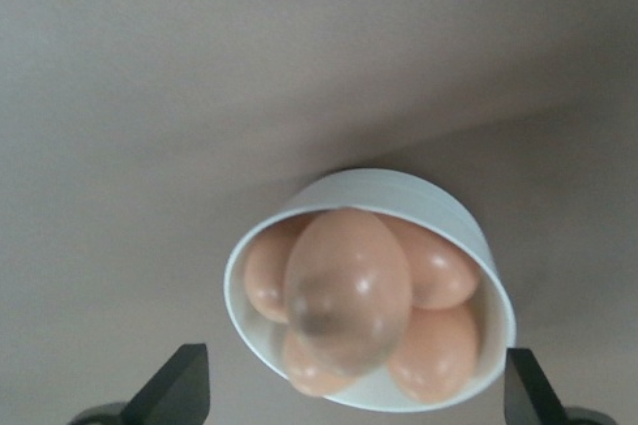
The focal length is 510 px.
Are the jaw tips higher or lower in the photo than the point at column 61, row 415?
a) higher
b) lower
a)

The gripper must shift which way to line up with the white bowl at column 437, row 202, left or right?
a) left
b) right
b)

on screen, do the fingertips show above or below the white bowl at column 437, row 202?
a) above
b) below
b)

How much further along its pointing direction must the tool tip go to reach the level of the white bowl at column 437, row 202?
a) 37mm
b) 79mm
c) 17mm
a)

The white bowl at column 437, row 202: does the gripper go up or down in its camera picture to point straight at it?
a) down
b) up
b)

